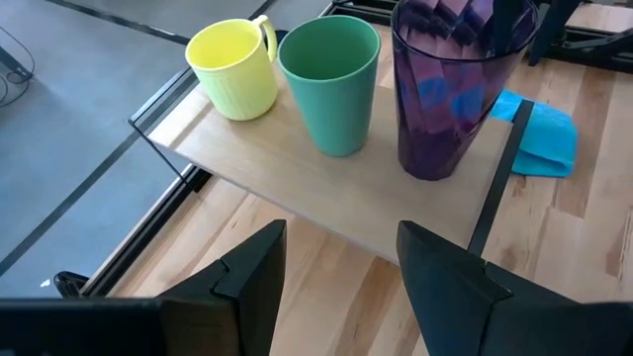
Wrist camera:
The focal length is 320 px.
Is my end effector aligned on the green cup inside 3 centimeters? no
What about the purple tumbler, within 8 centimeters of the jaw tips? no
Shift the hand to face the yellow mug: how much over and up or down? 9.6 centimeters left; 5.2 centimeters up
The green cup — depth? about 24.7 centimeters
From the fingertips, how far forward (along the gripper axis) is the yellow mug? about 25.2 centimeters
